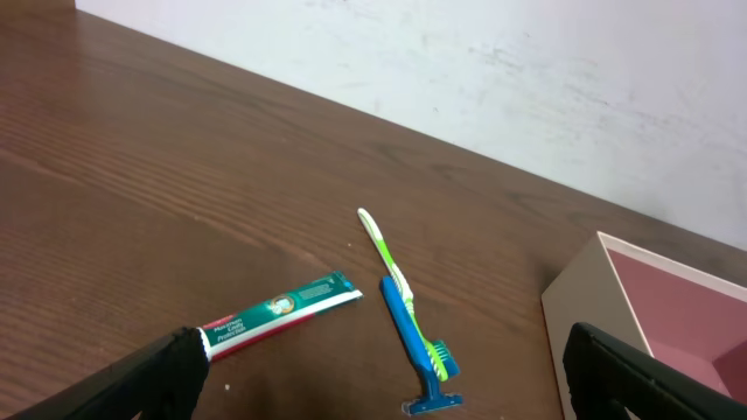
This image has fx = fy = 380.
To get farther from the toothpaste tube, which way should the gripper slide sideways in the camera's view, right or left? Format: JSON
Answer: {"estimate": "right"}
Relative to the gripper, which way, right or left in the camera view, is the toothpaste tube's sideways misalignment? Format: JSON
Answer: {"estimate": "left"}
